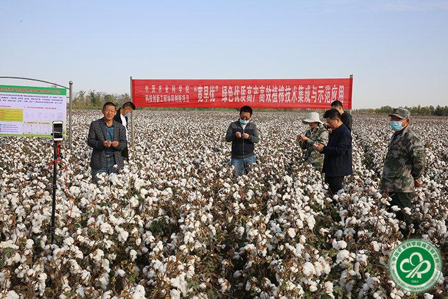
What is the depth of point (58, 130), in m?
3.646
